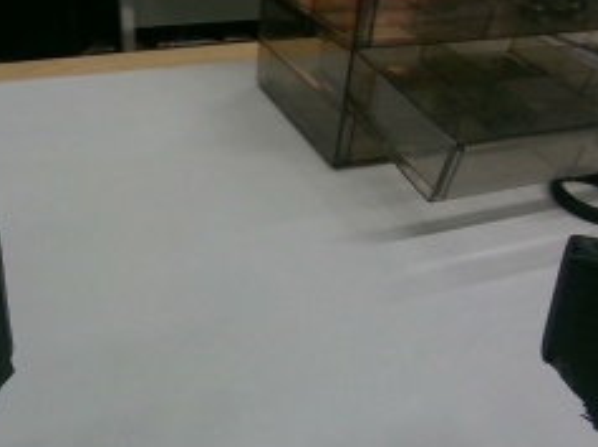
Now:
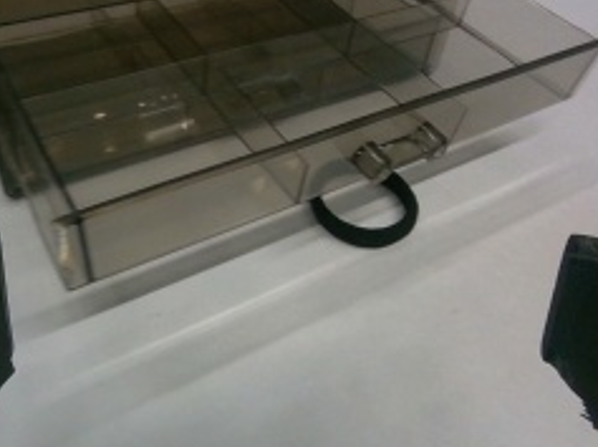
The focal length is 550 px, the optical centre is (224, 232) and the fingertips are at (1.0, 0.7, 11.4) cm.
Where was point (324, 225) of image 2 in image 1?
[566, 208]
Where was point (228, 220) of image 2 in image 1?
[521, 179]
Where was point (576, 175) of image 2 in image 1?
out of view
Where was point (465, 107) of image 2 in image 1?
out of view
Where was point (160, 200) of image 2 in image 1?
[499, 149]
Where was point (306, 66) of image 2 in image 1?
[553, 99]
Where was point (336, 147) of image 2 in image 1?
out of view
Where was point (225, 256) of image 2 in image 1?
[497, 217]
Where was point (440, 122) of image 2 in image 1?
out of view
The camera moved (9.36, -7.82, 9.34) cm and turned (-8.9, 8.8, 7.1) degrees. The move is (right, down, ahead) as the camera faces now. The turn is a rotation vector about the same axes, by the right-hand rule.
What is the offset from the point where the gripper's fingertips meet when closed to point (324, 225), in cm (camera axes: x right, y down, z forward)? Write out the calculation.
Match in image 1: (566, 208)
Lens distortion: small
Corrected for the turn = (566, 208) rotated by (8.9, -8.8, -7.1) degrees = (455, 91)
Shift in y = 91 - 225 = -134 px
Pixels from centre = 91 - 232 = -141 px
Depth = (focal length * move down - pixels from centre * move ahead) / shift = (550 * (-7.82) - (-141) * 9.34) / (-134) = (-4301 - (-1316.94)) / (-134) = -2984.06 / (-134) = 22.3 cm
Right of the camera = (x - centre x) * depth / focal length = (324 - 224) * 22.3 / 550 = 4.1 cm
Down from the camera = (y - centre y) * depth / focal length = (225 - 232) * 22.3 / 550 = -0.3 cm
From the fingertips = (right, down, depth) - fingertips = (4.1, -0.3, 22.3) - (1.0, 0.7, 11.4) = (3.1, -1.0, 10.9) cm
Is that point where the fingertips would close? no
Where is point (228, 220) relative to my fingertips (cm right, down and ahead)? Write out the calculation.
Match in image 1: (521, 179)
Lens distortion: small
Corrected for the turn = (521, 179) rotated by (8.9, -8.8, -7.1) degrees = (413, 67)
Shift in x = 413 - 228 = 185 px
Pixels from centre = 413 - 224 = 189 px
Depth = (focal length * move right - pixels from centre * move ahead) / shift = (550 * 9.36 - 189 * 9.34) / 185 = (5148 - 1765.26) / 185 = 3382.74 / 185 = 18.3 cm
Right of the camera = (x - centre x) * depth / focal length = (228 - 224) * 18.3 / 550 = 0.1 cm
Down from the camera = (y - centre y) * depth / focal length = (220 - 232) * 18.3 / 550 = -0.4 cm
From the fingertips = (right, down, depth) - fingertips = (0.1, -0.4, 18.3) - (1.0, 0.7, 11.4) = (-0.9, -1.1, 6.9) cm
Is that point where the fingertips would close? no
